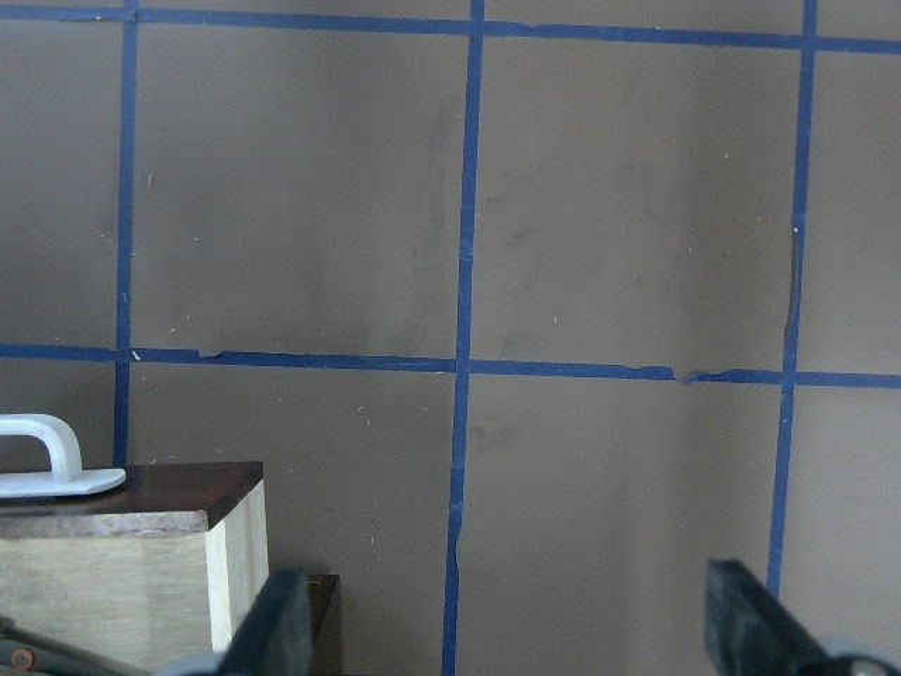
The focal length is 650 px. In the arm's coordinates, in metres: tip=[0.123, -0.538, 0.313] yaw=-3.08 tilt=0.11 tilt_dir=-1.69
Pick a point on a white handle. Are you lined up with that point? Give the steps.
White handle: at (38, 426)
Spot straight below the gripper: (465, 421)
Error right in the image ≈ -0.233 m
Error up in the image ≈ 0.016 m
Image right, in the arm's axes = (cos(yaw), sin(yaw)) = (cos(-3.08), sin(-3.08)) = (-0.998, -0.062)
Image up, in the arm's axes = (-sin(yaw), cos(yaw)) = (0.062, -0.998)
Move = error right × image right + error up × image up = -0.233 × (-0.998, -0.062) + 0.016 × (0.062, -0.998) = (0.234, -0.002) m
Goal = tip + move = (0.123, -0.538) + (0.234, -0.002) = (0.357, -0.540) m
Distance to move = √(0.234² + (-0.002)²) = 0.234 m
Lined up (within 0.02 m)? 0.234 ≥ 0.02, so no
